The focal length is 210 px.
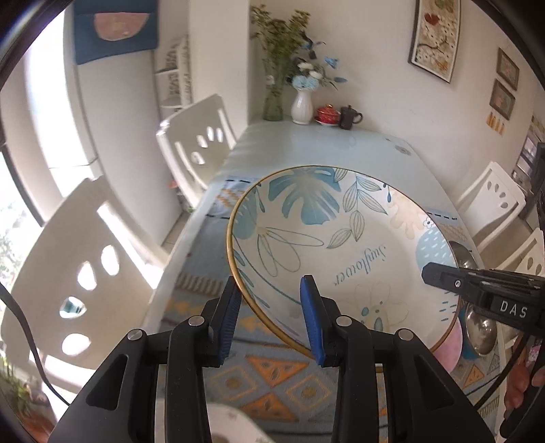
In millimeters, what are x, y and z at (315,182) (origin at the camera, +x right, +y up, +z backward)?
(47, 45, -209)

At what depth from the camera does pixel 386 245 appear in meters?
0.177

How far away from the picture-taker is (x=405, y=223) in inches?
7.19

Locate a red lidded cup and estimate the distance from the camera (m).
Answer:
[327,112], 0.777 m

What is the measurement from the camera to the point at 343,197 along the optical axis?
0.689 feet

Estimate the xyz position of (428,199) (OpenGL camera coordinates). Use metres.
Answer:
(0.489, 0.083, -0.507)

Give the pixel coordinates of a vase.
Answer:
(301,106)

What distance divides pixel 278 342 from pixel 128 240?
324 millimetres

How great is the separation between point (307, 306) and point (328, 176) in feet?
0.514

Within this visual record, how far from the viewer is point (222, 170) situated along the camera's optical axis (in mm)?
532

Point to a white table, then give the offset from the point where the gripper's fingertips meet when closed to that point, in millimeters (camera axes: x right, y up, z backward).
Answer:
[324, 147], offset (187, 311, -543)

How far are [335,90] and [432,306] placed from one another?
927 mm

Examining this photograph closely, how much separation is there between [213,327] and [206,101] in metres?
0.652

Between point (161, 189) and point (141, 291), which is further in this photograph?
point (161, 189)

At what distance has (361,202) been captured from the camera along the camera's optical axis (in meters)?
0.208

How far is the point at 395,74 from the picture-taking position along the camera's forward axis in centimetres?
62.5

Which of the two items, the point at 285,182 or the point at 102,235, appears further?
the point at 102,235

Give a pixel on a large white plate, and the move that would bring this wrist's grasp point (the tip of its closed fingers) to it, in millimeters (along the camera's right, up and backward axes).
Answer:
(334, 245), offset (56, 18, -45)

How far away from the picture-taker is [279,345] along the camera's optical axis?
252 millimetres

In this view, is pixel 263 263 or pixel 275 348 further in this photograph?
pixel 275 348

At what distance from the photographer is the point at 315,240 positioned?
0.578 ft
